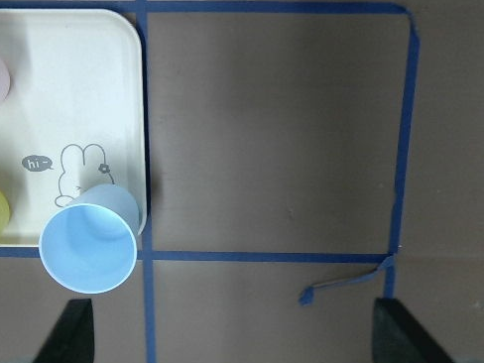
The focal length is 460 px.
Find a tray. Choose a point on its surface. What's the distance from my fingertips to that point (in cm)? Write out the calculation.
Where the fingertips would meet: pixel (237, 306), depth ≈ 16.0 cm
Tray: pixel (65, 132), depth ≈ 42.4 cm
Forward = object depth - fingertip depth = 42.4 - 16.0 = 26.4 cm
Right of the fingertips ≈ -13.8 cm
Down from the fingertips ≈ -6.6 cm
Straight-line distance = √(forward² + right² + down²) = √(26.4² + (-13.8)² + (-6.6)²) = 30.5 cm
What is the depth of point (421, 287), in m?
0.456
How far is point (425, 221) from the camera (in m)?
0.441
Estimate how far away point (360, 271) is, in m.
0.453
